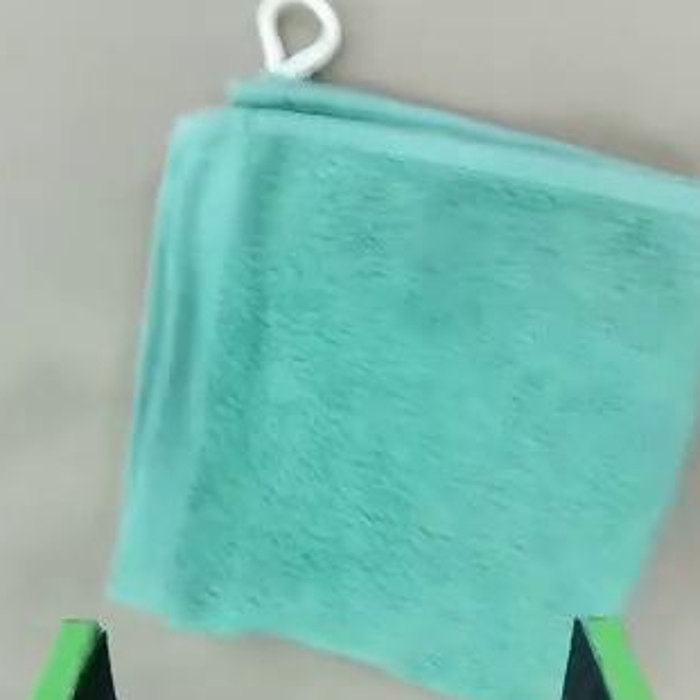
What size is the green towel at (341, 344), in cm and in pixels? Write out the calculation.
True size ≈ 17.9 cm
Endpoints: (148, 293), (692, 437)
Apparent size = sqrt((692 - 148)^2 + (437 - 293)^2) = 563 px
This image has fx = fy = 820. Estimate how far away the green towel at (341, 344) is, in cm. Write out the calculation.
Distance = focal length * true size / apparent size = 820 * 17.9 / 563 = 26.1 cm
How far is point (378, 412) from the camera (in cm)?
25.9
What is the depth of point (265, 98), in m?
0.25
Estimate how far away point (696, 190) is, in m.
0.20
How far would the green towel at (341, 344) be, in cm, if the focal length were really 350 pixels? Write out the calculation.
Distance = focal length * true size / apparent size = 350 * 17.9 / 563 = 11.1 cm
